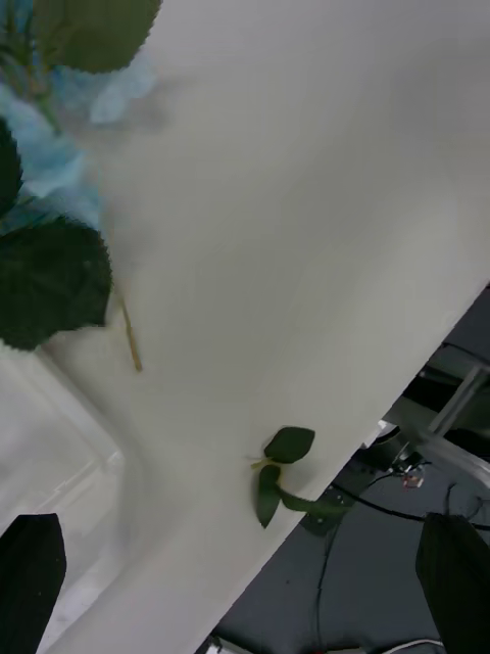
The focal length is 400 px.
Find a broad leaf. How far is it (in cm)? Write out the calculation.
Pixel: (286, 444)
Edge pixels: (275, 460), (305, 429)
Size in the image = √((305 − 275)² + (460 − 429)²) = 43 px
Real size ≈ 4.3 cm
Depth = focal length × real size ÷ size in the image = 400 × 4.3 ÷ 43 = 40.0 cm
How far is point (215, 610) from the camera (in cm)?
35.1
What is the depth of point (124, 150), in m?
0.32
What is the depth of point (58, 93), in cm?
30.5
